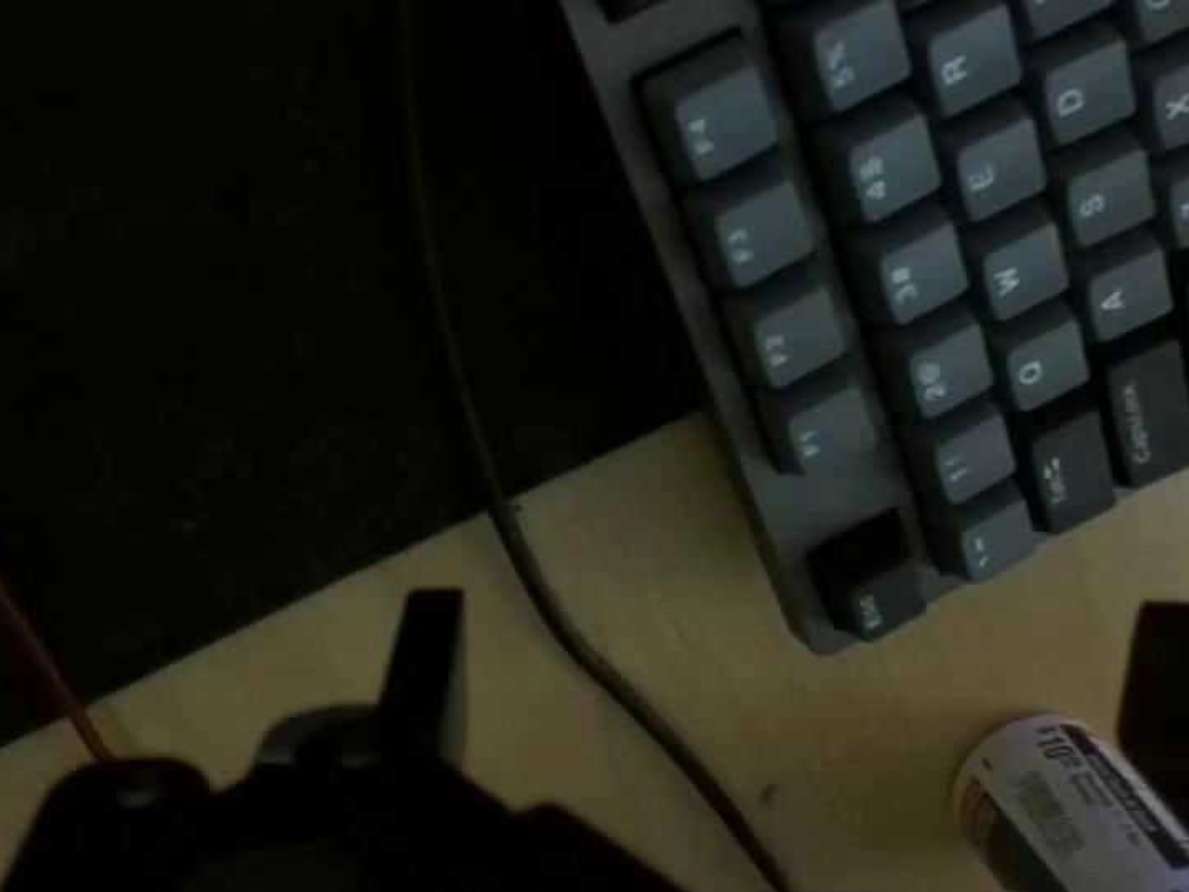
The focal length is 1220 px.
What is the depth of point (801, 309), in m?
0.20
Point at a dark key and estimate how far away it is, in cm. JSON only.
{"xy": [872, 148], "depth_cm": 19.1}
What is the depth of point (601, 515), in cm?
24.7
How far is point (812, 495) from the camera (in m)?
0.22
